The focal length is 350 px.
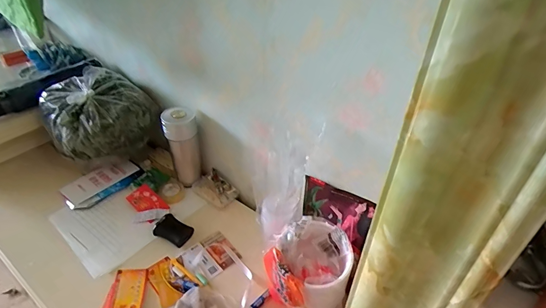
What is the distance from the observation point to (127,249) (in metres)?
0.705

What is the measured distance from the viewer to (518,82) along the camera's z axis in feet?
0.629

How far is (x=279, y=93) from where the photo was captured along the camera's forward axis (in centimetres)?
58.8

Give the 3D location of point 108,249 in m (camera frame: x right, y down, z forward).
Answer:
(-0.335, 0.193, 0.713)

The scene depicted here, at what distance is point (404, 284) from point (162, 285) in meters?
0.460

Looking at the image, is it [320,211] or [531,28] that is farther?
[320,211]

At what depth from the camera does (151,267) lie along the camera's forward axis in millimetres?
663

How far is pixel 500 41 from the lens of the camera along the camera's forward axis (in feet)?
0.592

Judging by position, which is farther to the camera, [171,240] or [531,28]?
[171,240]

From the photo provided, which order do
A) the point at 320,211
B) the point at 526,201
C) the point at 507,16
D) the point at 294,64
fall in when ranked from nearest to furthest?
the point at 507,16, the point at 526,201, the point at 294,64, the point at 320,211

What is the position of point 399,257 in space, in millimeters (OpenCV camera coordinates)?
(106, 87, 295)

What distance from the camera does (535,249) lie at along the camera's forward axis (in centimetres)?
32.7

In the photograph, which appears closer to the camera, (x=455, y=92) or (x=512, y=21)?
(x=512, y=21)

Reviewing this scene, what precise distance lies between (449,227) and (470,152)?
68mm

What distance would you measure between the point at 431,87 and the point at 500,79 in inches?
1.39

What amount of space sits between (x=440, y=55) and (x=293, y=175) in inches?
15.78

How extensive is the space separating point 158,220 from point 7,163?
0.430m

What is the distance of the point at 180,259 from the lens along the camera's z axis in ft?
2.180

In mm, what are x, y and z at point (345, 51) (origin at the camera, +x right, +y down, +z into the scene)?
(101, -143, 489)

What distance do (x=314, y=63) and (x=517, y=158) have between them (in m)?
0.357

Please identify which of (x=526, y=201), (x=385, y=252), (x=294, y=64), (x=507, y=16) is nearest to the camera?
(x=507, y=16)

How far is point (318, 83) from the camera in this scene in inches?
20.95

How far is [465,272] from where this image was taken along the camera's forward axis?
272mm
